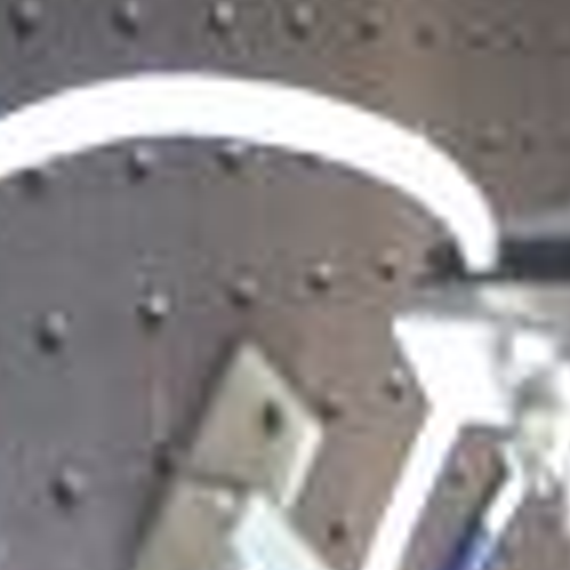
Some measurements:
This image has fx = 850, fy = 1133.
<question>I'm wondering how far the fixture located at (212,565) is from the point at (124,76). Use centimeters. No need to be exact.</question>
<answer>9cm</answer>
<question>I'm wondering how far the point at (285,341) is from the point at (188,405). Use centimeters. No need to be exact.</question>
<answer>3cm</answer>
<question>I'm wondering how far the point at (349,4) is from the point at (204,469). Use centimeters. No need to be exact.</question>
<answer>10cm</answer>
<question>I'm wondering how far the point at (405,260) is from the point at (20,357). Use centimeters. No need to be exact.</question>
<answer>11cm</answer>
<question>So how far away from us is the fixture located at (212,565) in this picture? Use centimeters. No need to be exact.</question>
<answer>19cm</answer>
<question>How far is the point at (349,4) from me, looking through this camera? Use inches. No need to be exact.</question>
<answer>9in</answer>
